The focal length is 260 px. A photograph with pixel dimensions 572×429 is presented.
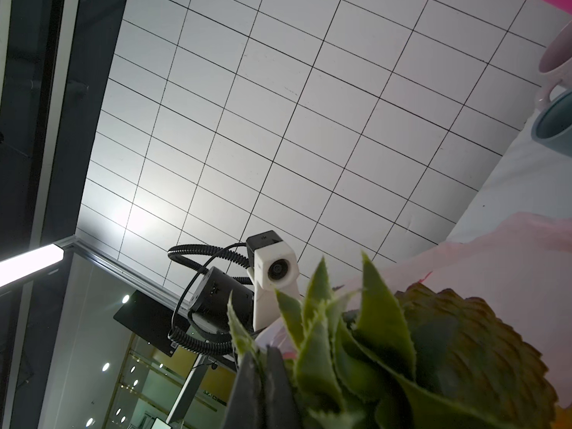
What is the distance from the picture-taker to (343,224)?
666mm

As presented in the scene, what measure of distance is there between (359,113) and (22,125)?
223.9 centimetres

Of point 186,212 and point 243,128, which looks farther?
point 186,212

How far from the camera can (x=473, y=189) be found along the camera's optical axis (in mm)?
627

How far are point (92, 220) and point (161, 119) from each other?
1.173 ft

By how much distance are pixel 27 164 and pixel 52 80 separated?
660mm

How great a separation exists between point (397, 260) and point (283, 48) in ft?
1.800

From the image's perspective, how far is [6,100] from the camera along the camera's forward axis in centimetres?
148.7

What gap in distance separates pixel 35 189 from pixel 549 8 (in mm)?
2312

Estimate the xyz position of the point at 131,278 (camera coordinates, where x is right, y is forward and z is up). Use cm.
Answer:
(-45.6, 71.9, -17.6)

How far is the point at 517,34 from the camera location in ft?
1.857

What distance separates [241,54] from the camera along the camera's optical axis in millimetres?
608

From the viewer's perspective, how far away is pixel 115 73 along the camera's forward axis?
0.633 m

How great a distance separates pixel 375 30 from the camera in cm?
58.1

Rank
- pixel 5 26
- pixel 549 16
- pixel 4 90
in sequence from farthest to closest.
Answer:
pixel 4 90, pixel 5 26, pixel 549 16

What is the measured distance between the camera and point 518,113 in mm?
592

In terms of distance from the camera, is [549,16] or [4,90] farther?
[4,90]

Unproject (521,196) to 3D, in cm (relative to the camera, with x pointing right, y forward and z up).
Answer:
(39.1, 47.3, 2.9)

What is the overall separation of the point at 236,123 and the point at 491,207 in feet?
1.840

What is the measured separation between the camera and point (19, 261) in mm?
575

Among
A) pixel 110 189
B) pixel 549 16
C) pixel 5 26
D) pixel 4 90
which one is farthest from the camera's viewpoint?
pixel 4 90

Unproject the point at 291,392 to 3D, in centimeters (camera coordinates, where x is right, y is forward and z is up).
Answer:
(0.1, 7.1, -4.5)

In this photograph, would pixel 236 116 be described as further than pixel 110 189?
No
